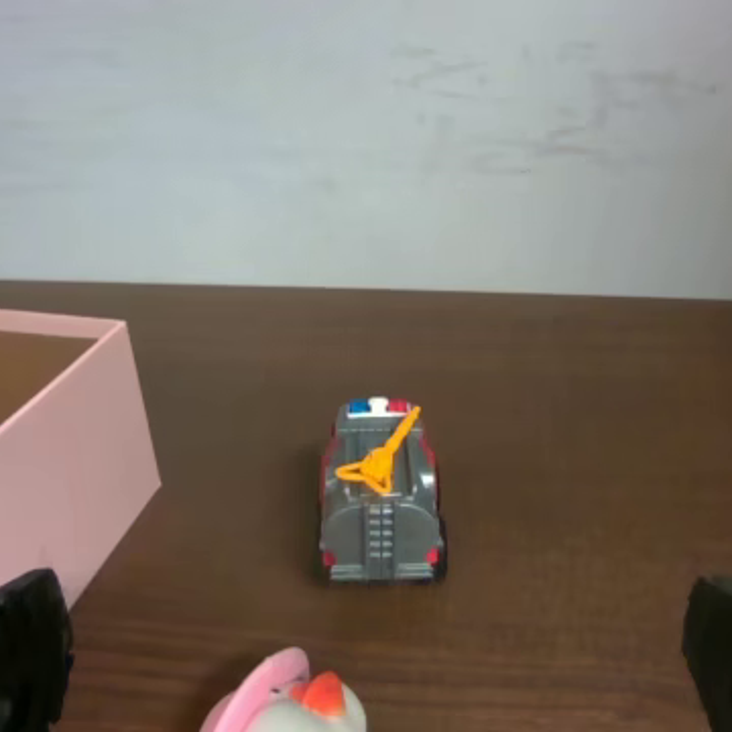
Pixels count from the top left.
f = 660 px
Q1. Straight-line distance, gripper fingertips to the box near (27,499)? Roughly is fine.
A1. 217 millimetres

Q2. If the end effector should aim straight at the pink-and-white duck toy near (279,702), what in-plane move is needed? Roughly is fine.
A2. left: 36 millimetres / down: 125 millimetres

Q3. How far forward, along the gripper's axis, is the pink-and-white duck toy near (279,702) from the tips of the jaws? Roughly is fine.
A3. 82 millimetres

